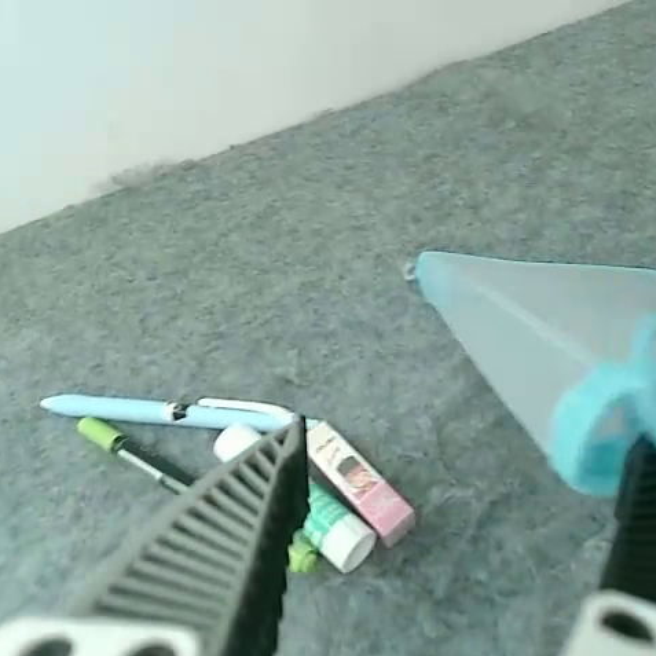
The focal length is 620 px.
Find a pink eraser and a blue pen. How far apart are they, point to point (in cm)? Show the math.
Pink eraser: at (385, 509), depth ≈ 24.1 cm
Blue pen: at (113, 409), depth ≈ 29.2 cm
Offset across the image ≈ 13.1 cm
Depth offset = 29.2 − 24.1 = 5.1 cm
Distance = √(offset across the image² + depth offset²) = √(13.1² + 5.1²) = 14.1 cm
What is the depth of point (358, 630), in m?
0.23
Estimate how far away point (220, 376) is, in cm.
29.9
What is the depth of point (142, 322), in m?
0.33
